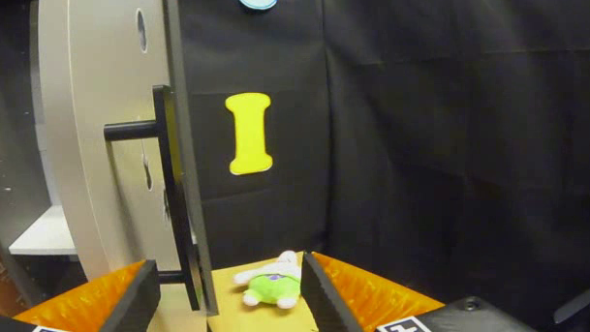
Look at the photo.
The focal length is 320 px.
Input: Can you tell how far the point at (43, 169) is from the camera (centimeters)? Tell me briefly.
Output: The depth is 59.1 cm.
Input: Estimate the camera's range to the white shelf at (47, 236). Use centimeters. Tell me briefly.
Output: Somewhere near 44.7 cm.
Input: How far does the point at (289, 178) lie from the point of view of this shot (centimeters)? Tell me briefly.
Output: Its depth is about 121.6 cm.
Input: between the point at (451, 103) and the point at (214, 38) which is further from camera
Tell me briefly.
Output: The point at (214, 38) is the farther one.
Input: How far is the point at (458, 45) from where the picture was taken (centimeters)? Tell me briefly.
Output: The camera is 69.8 cm from the point at (458, 45).
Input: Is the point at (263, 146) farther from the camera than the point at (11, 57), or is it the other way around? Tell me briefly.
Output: Looks like the point at (263, 146).
